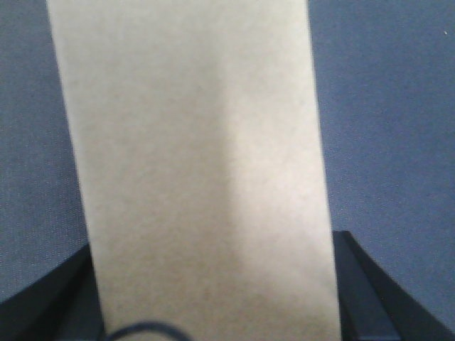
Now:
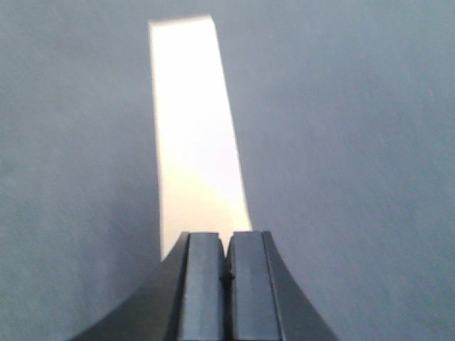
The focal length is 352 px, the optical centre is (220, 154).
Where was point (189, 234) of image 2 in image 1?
moved
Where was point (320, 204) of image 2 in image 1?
hidden
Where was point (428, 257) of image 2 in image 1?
[414, 233]
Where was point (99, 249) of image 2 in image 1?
[54, 242]
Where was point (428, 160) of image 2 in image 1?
[435, 117]
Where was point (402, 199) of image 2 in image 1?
[399, 168]
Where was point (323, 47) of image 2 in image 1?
out of view
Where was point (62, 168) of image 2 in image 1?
out of view
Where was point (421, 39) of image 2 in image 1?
out of view
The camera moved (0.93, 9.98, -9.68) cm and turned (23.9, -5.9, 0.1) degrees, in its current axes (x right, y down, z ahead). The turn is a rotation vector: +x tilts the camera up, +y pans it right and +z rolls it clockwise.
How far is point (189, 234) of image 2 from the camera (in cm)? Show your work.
Match in image 1: it moved, so can't triangulate
Depth ≈ 11.6 cm
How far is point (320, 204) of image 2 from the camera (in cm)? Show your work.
Match in image 1: hidden, so can't triangulate
Depth ≈ 38.5 cm
